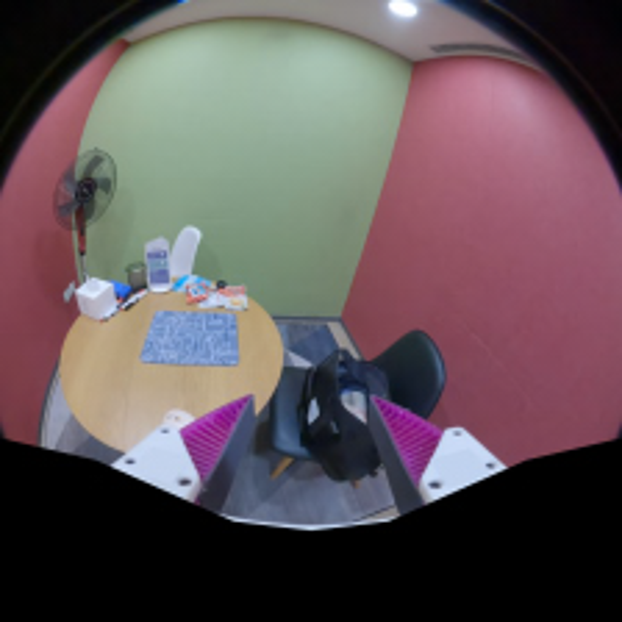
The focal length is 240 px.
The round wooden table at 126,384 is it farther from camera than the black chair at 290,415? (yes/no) No
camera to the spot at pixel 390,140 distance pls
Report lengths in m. ~1.43 m
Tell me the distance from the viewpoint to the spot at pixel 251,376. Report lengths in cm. ~63 cm
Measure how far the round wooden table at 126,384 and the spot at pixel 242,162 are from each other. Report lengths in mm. ~1423 mm
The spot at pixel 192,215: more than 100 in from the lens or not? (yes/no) No
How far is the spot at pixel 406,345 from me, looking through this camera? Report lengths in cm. ~91 cm
